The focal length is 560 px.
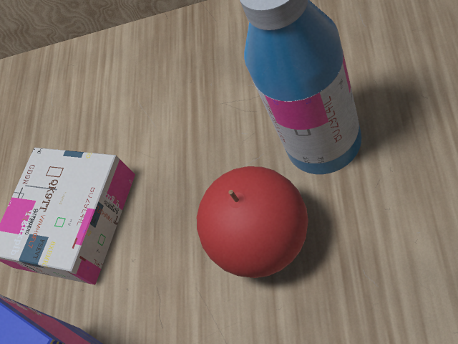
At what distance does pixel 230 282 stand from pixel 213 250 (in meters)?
0.045

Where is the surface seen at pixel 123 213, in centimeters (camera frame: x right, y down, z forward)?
(-7.4, 2.9, 39.1)

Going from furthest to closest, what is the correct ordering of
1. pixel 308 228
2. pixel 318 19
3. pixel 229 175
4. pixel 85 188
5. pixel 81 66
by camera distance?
pixel 81 66 > pixel 85 188 > pixel 308 228 > pixel 229 175 > pixel 318 19

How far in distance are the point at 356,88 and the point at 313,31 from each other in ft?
0.405

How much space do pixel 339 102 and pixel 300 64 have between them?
0.146ft

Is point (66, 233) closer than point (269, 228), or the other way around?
point (269, 228)

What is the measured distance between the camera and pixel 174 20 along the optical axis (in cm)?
46.6

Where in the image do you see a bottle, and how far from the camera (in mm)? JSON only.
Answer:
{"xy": [303, 82], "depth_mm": 275}

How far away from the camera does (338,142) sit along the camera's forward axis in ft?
1.080

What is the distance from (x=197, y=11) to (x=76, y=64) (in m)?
0.114

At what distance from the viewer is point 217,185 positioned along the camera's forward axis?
31.2 cm

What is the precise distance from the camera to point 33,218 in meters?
0.374

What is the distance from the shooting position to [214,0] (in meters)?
0.462

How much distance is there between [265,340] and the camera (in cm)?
31.9

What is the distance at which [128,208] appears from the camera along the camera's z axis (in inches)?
15.43

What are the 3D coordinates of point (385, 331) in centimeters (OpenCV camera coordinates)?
(8.4, 8.6, 30.0)

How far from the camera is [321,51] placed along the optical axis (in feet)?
0.884

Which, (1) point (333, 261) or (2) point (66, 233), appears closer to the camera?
(1) point (333, 261)
